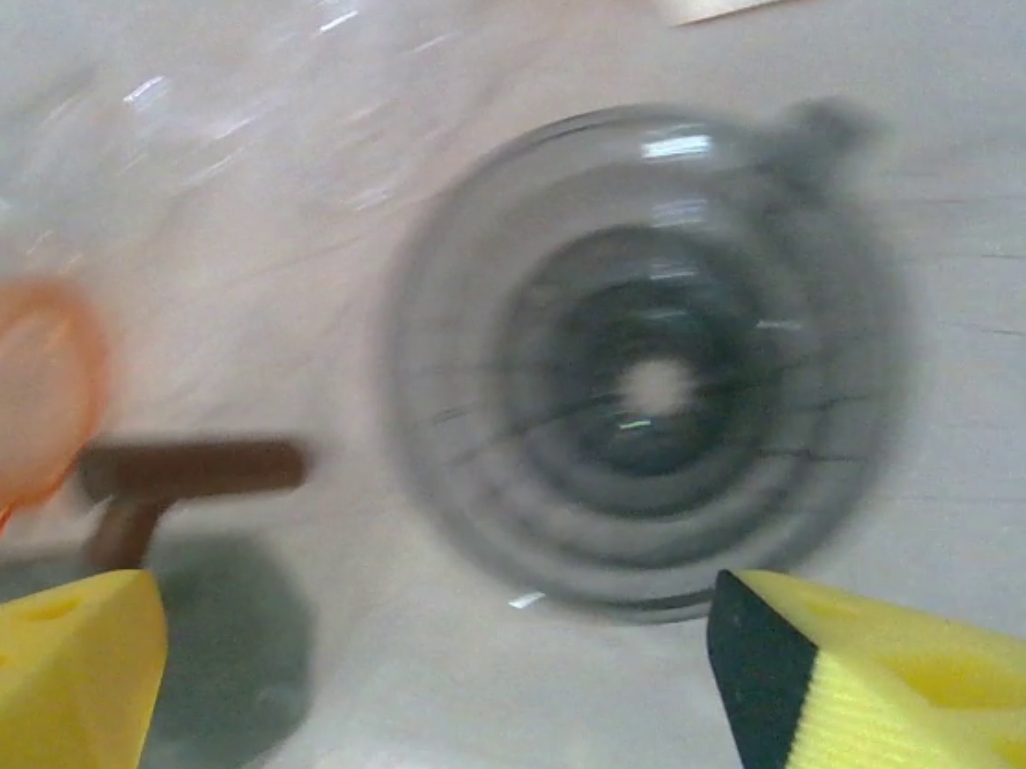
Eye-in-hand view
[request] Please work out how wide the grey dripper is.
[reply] 16.1 cm
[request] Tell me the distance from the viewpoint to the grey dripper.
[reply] 22.4 cm
